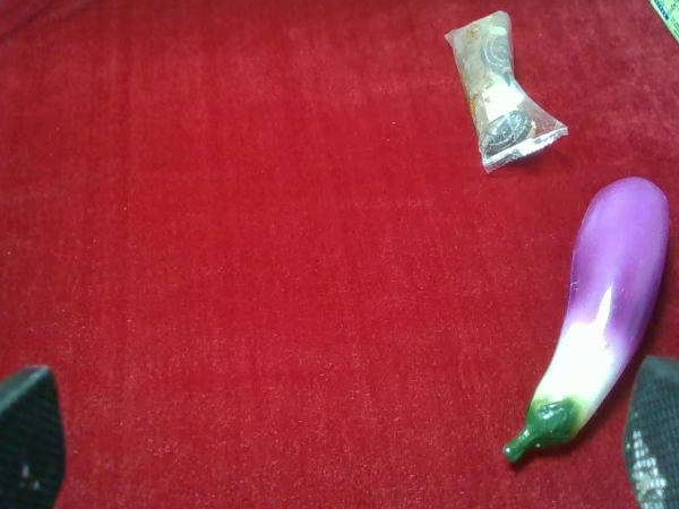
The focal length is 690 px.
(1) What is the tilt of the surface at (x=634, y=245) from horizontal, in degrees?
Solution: 6
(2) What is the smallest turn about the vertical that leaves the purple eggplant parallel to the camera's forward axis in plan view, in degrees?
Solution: 20
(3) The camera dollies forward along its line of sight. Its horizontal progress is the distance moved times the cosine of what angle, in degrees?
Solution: 58
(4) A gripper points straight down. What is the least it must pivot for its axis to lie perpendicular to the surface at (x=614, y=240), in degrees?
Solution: 20
